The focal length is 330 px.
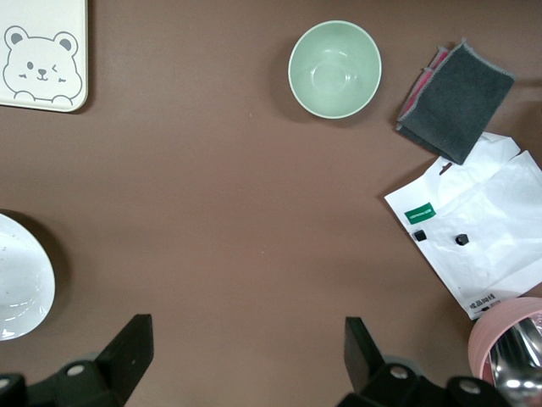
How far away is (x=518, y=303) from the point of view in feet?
1.630

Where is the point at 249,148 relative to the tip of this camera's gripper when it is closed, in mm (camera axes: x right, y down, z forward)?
(-25, -145, 336)

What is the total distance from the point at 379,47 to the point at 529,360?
0.517 m

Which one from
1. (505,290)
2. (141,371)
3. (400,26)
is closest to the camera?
(141,371)

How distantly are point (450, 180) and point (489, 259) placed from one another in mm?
151

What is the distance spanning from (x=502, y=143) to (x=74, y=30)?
2.135 feet

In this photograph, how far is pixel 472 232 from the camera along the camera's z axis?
51.6 centimetres

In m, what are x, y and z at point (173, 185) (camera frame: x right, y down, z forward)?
(-0.156, -0.031, 0.512)

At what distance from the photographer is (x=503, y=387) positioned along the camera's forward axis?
0.496 metres

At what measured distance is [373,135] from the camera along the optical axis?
0.493m

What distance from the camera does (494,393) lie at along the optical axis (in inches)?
3.71

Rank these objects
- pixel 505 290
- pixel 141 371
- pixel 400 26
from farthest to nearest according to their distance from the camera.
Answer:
pixel 505 290, pixel 400 26, pixel 141 371

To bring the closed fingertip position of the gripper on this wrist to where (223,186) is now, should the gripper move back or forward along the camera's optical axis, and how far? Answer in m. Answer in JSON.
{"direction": "forward", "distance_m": 0.348}

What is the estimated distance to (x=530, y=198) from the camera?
0.503 metres

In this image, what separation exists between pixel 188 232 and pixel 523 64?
1.835 ft

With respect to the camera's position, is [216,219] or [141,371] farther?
[216,219]

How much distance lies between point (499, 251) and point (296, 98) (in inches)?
15.91

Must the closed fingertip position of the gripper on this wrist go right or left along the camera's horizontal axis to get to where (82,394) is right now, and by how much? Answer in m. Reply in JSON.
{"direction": "left", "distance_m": 0.044}

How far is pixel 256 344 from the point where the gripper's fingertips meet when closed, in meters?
0.442

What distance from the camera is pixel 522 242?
518 mm

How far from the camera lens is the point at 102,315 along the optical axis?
0.559 meters

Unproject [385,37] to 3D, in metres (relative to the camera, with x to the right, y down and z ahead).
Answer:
(0.161, -0.239, 0.466)

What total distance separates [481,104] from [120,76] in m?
0.528

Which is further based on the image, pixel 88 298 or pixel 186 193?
pixel 88 298

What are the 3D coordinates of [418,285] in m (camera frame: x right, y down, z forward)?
(0.241, 0.133, 0.540)

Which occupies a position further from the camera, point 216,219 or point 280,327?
point 280,327

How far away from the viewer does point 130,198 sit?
0.517 meters
